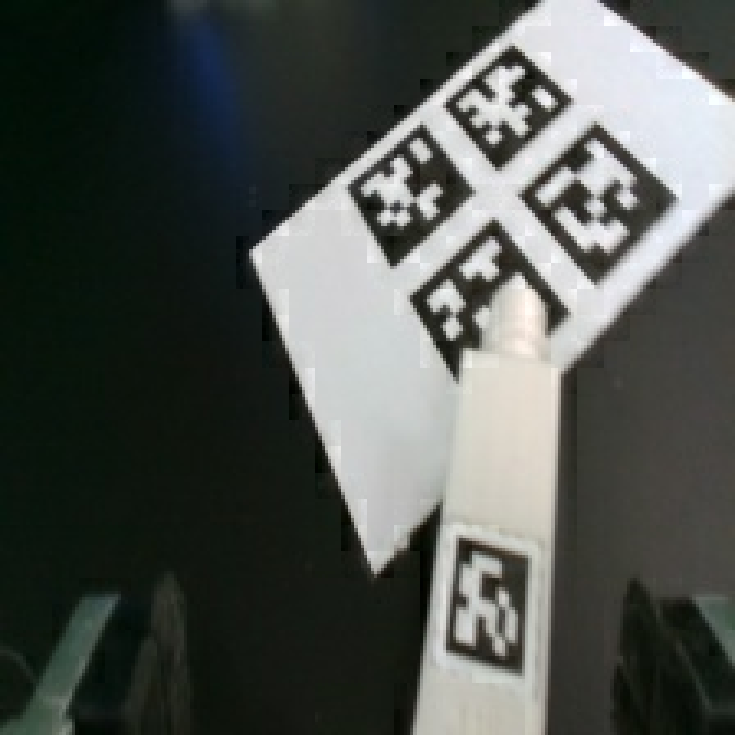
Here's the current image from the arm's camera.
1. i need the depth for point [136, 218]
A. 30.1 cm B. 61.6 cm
A. 30.1 cm
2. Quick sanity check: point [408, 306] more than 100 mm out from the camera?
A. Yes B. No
A. Yes
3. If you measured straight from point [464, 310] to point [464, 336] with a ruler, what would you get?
0.9 cm
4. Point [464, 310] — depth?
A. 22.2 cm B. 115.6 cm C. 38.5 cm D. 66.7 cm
A. 22.2 cm
